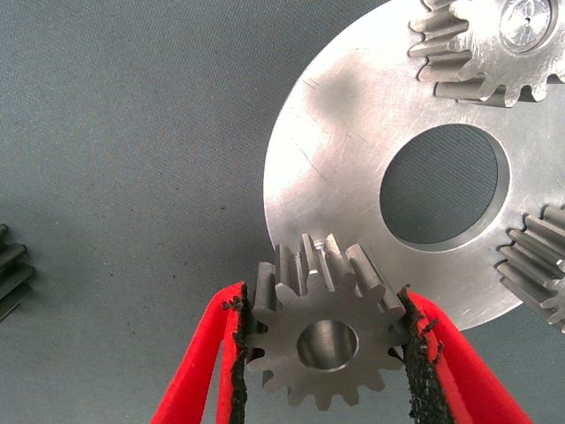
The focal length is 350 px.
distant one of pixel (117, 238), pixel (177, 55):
pixel (117, 238)
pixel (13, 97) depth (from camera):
0.115 metres
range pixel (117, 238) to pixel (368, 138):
0.103 metres
